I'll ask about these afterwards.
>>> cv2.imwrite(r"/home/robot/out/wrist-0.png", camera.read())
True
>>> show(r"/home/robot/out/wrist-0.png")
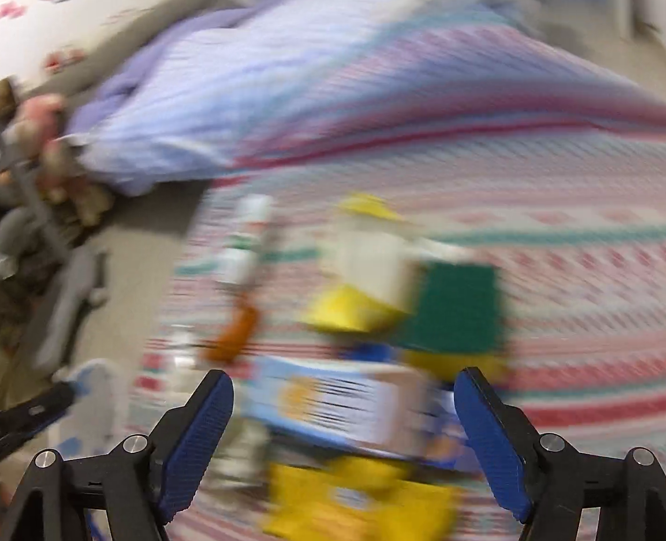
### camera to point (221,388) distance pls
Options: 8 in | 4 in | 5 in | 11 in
4 in

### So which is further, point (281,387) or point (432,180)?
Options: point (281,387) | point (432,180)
point (432,180)

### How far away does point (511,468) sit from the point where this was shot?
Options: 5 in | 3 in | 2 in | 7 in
2 in

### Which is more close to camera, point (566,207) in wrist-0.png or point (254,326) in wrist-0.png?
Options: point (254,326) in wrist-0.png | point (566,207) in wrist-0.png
point (566,207) in wrist-0.png

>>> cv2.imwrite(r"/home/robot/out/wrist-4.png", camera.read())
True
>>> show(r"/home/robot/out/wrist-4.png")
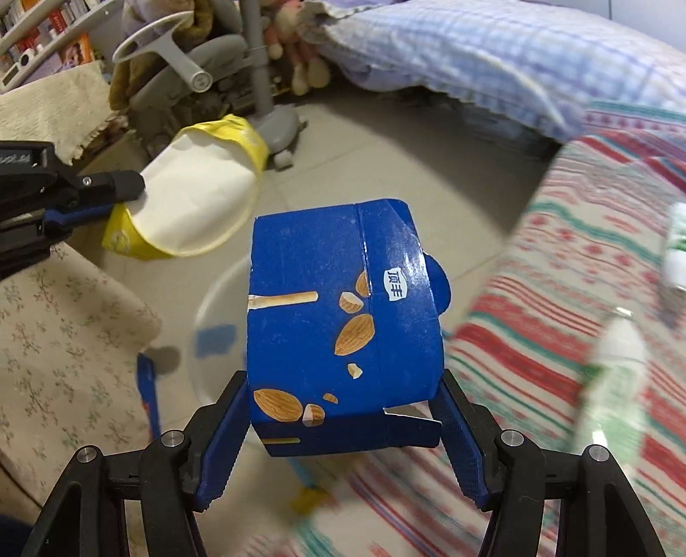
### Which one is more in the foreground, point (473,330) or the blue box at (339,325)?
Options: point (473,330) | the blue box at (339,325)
the blue box at (339,325)

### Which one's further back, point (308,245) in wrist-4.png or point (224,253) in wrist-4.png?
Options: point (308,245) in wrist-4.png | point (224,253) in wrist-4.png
point (224,253) in wrist-4.png

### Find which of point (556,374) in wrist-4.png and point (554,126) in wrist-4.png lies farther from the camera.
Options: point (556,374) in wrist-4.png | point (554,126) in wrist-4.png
point (554,126) in wrist-4.png

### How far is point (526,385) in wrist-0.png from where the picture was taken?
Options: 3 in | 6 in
6 in

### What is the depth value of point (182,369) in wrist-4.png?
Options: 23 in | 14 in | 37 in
23 in

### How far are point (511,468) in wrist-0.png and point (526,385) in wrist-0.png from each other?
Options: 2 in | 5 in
5 in

